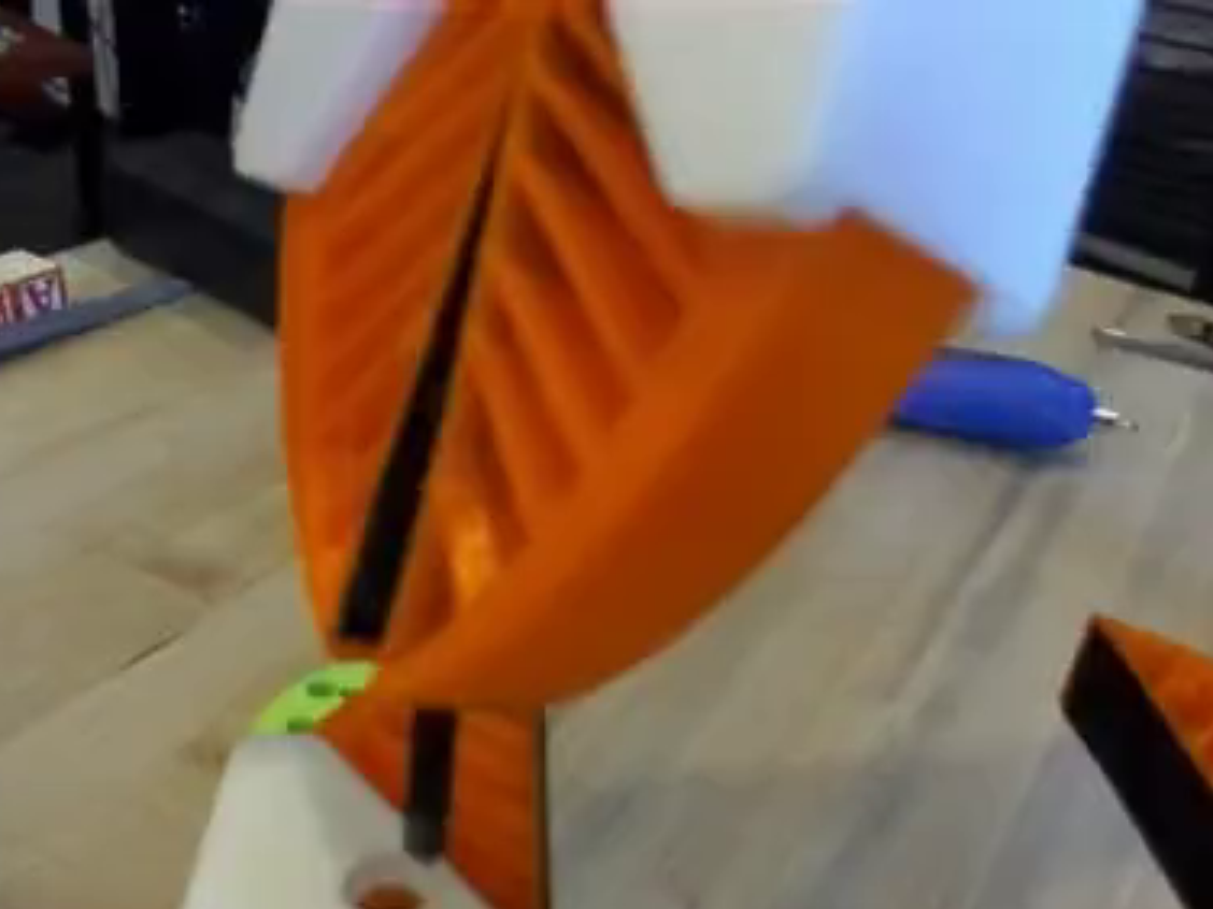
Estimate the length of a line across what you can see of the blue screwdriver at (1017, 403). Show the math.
Actual size ≈ 4.5 cm
Opposite edges: (1008, 449), (1026, 361)
Size in pixels = sqrt((1026 - 1008)^2 + (449 - 361)^2) = 90 px
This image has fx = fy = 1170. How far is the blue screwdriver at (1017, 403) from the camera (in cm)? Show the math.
Depth = focal length * actual size / size in pixels = 1170 * 4.5 / 90 = 58.5 cm
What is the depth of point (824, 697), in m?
0.445
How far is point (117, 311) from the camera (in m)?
0.635
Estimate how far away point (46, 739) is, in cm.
38.5
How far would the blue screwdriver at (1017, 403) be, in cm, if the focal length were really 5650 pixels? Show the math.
Depth = focal length * actual size / size in pixels = 5650 * 4.5 / 90 = 282.5 cm
